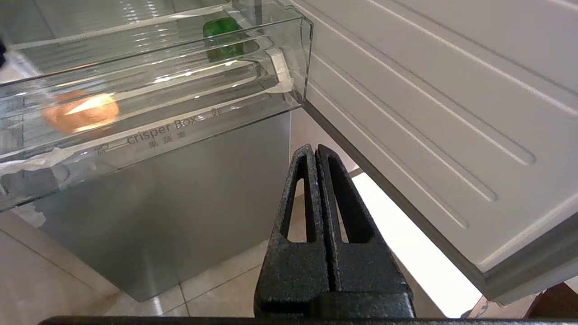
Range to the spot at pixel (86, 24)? 55.4 centimeters
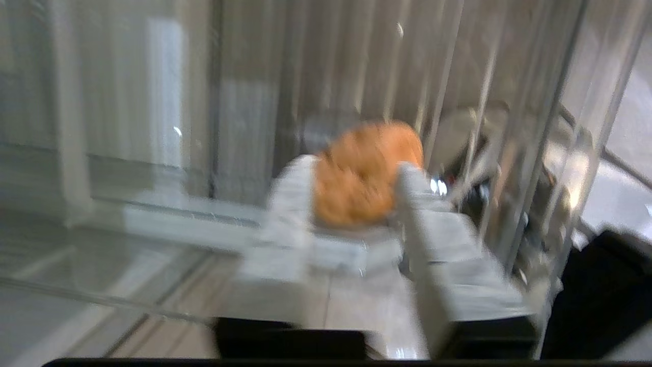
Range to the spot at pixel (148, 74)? 28.1 centimeters
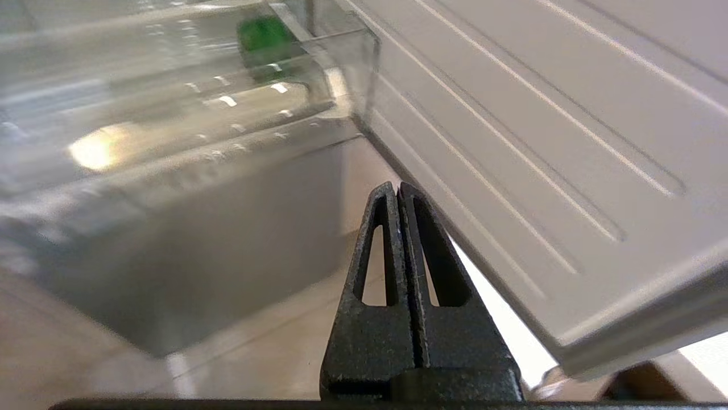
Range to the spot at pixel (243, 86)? 40.8 centimeters
